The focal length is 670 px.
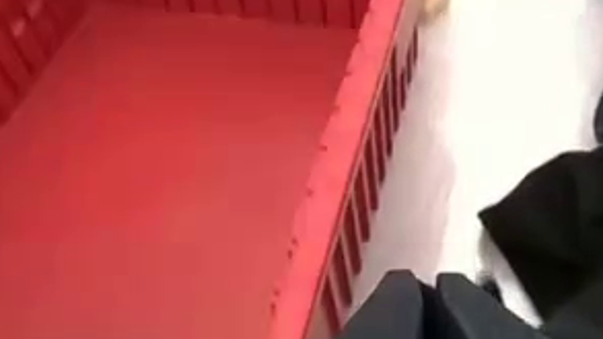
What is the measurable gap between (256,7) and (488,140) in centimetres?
30.2

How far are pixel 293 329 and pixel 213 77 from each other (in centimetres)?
44.6

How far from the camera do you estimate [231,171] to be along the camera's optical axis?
2.051 feet

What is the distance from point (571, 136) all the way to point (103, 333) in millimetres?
444

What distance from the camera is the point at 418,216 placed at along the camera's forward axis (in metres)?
0.585

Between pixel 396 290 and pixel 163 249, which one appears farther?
pixel 163 249

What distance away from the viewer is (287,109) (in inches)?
26.13

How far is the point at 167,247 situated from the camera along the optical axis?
22.86 inches

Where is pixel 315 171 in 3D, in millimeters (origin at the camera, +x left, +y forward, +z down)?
(-9, 377, 1)

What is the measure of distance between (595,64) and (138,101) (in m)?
0.472

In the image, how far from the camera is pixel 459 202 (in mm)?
585

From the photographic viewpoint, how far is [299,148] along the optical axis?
626 millimetres

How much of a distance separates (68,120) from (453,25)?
1.395 feet

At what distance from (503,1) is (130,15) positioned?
0.438 metres

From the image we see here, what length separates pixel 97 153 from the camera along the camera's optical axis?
67.4cm

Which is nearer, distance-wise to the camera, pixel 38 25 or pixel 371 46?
pixel 371 46

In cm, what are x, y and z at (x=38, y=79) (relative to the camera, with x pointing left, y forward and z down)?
(28.7, 76.6, -9.9)

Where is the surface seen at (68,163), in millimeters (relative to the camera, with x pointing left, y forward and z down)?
(223, 670, -5)

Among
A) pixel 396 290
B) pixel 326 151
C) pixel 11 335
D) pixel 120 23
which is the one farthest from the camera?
pixel 120 23

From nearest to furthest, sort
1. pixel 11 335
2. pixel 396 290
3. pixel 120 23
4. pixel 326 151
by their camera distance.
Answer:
pixel 396 290 → pixel 326 151 → pixel 11 335 → pixel 120 23

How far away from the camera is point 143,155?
66.0 cm

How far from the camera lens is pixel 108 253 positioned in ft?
1.928

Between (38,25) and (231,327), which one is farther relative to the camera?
(38,25)
